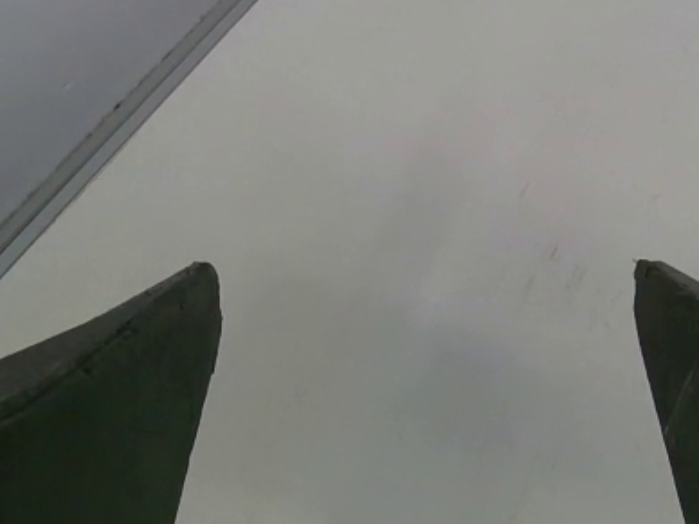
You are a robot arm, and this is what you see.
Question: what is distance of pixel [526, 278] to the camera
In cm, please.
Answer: 27.1

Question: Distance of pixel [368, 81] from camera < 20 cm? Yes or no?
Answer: No

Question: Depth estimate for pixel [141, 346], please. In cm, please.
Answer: 11.6

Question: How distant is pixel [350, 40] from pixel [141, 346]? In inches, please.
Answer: 10.8

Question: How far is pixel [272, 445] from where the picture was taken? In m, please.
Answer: 0.251

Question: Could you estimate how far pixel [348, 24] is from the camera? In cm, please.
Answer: 36.5

